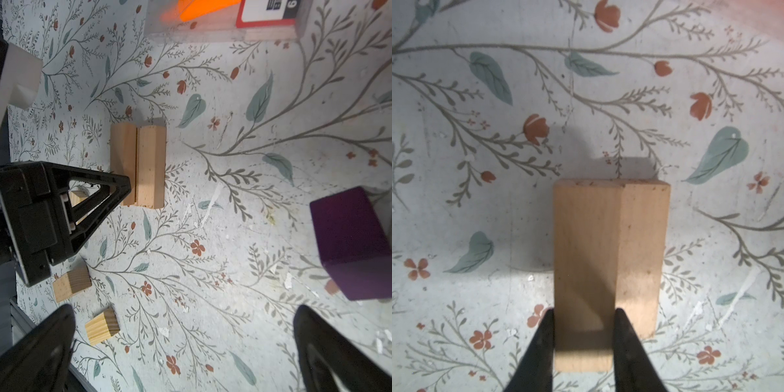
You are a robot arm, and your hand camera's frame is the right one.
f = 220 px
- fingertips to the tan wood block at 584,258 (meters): 0.03
